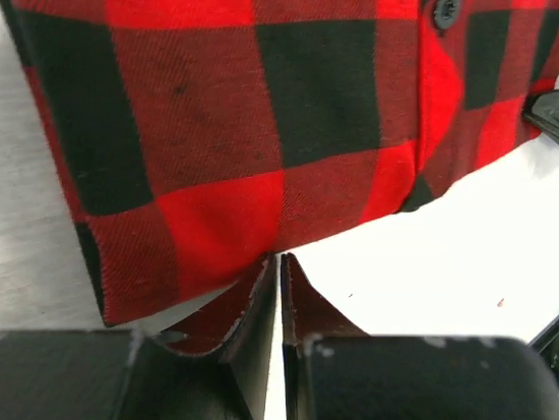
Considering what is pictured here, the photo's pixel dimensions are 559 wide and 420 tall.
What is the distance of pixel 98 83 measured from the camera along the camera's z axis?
0.089 metres

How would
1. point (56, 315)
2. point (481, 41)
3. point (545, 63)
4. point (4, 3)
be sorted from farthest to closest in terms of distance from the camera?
point (545, 63), point (481, 41), point (56, 315), point (4, 3)

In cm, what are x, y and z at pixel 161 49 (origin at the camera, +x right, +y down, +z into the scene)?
(-2.7, -3.7, 9.3)

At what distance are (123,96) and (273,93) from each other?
41 mm

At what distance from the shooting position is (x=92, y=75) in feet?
0.290

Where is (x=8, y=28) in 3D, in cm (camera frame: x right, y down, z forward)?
(-5.9, -4.0, 8.9)

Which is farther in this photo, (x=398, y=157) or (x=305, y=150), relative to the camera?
(x=398, y=157)

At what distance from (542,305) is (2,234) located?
1.434 ft

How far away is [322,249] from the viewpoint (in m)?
0.167

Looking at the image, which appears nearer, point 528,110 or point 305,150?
point 305,150

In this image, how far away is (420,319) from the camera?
23.5cm

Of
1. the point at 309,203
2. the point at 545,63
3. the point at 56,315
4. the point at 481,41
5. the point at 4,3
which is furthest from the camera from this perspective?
the point at 545,63

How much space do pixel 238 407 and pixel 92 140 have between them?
0.219ft

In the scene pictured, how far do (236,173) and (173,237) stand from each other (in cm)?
2.5

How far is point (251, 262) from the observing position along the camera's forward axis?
131 mm

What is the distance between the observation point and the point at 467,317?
0.906ft

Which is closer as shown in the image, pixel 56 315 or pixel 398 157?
pixel 56 315

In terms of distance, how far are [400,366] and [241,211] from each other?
9.2cm

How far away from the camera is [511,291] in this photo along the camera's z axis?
1.034 ft

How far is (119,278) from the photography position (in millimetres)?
105

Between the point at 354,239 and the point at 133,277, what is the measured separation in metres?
0.101

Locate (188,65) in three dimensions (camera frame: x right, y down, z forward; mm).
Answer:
(-22, -35, 98)

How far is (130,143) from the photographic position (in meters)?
0.097
